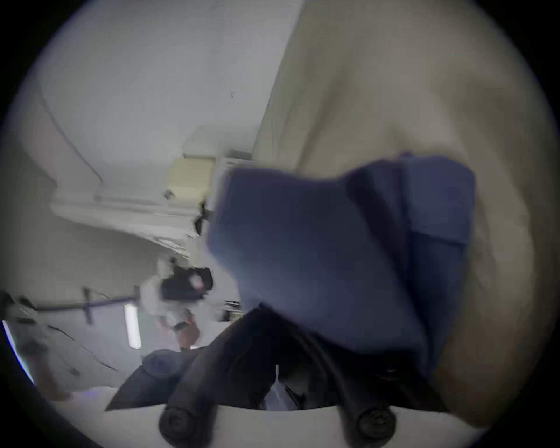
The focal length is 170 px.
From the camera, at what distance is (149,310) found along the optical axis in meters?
0.223

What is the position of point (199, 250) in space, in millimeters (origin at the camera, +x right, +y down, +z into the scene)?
(-620, 201, 1161)

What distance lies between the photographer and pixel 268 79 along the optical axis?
79.2 cm

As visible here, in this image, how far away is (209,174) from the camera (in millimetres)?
1308

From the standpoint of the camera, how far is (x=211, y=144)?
54.19 inches

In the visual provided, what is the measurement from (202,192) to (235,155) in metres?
0.499

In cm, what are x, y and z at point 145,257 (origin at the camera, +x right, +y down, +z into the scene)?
(-481.4, 119.6, 460.1)

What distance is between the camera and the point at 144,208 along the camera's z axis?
1.826 m

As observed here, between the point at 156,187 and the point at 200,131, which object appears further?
the point at 156,187

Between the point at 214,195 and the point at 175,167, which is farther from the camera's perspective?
the point at 175,167

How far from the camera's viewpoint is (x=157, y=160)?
4.912ft

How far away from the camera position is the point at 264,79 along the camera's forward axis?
2.585 feet

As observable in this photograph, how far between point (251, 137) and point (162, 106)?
32.73 inches

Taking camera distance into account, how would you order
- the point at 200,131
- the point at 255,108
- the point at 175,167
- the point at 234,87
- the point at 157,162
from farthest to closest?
the point at 157,162 > the point at 175,167 > the point at 200,131 > the point at 255,108 > the point at 234,87

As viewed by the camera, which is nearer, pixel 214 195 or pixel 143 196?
pixel 214 195

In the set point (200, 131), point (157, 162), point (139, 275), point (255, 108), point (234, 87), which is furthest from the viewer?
point (139, 275)

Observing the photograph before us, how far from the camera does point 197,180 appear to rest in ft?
4.645

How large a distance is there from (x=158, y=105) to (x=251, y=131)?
843 millimetres

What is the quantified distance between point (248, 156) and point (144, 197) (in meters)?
1.687

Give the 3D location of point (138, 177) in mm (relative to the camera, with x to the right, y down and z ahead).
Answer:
(-2022, -672, 1732)

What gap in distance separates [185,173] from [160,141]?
1.514ft

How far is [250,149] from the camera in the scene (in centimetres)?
147.8

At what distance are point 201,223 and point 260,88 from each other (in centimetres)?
109.7
